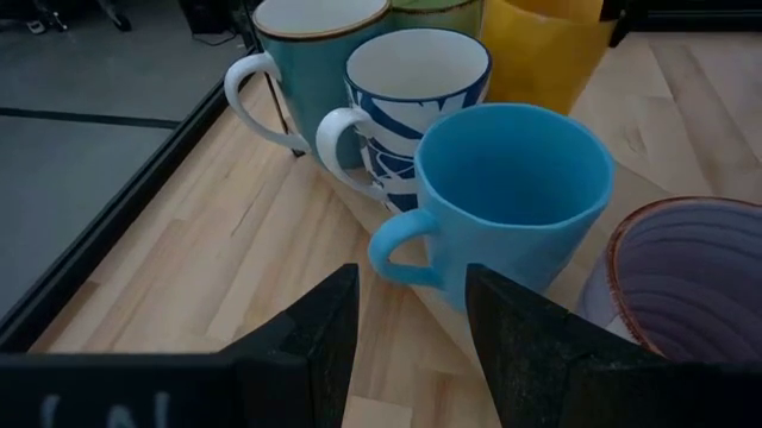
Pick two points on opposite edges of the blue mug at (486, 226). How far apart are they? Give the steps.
Real size ~ 11.5 cm
Edge pixels: (448, 301), (546, 109)
Size in pixels = sqrt((546 - 448)**2 + (301 - 109)**2) = 216 px
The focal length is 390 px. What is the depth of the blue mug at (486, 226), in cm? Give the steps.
Depth = focal length * real size / size in pixels = 390 * 11.5 / 216 = 20.8 cm
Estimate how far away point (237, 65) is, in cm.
24.6
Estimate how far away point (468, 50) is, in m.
0.220
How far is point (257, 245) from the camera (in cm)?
33.4
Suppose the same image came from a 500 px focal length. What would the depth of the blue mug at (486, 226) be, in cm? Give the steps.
Depth = focal length * real size / size in pixels = 500 * 11.5 / 216 = 26.6 cm
